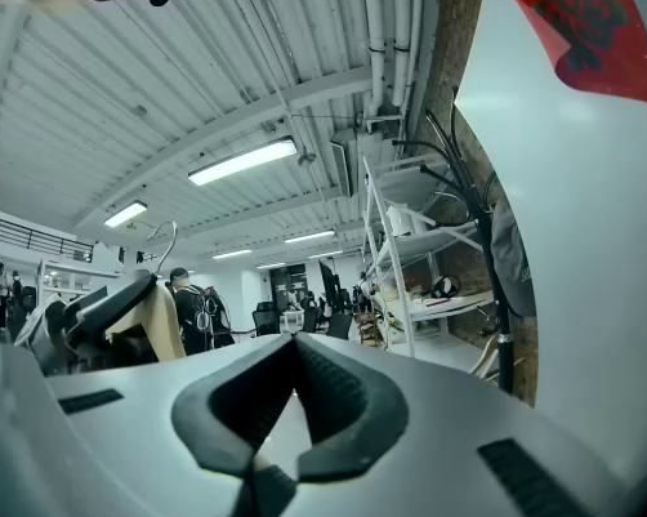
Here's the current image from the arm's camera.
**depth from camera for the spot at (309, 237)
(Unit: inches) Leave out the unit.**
164

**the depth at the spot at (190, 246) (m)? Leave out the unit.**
3.77

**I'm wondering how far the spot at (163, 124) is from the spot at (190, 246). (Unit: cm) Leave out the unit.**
311

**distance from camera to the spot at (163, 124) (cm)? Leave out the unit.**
125

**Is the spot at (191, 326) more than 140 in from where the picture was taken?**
No.

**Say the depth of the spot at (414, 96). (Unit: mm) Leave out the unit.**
1346

